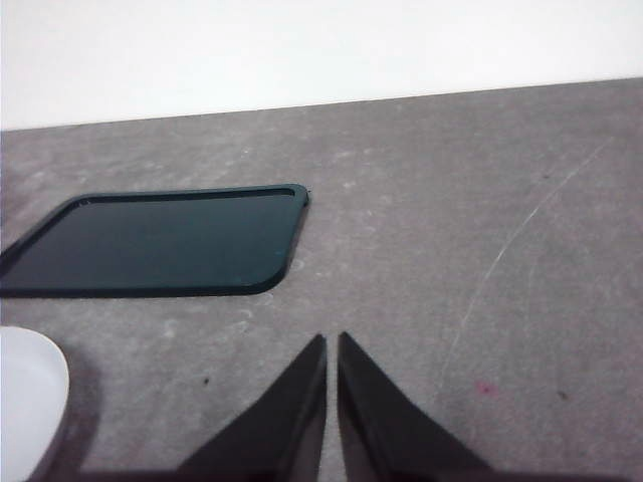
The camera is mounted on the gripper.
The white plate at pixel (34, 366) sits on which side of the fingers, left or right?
left
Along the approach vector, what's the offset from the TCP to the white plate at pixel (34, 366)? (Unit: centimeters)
13.6
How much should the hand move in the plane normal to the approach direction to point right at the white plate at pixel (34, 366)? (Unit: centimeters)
18.8 left / 10.7 down
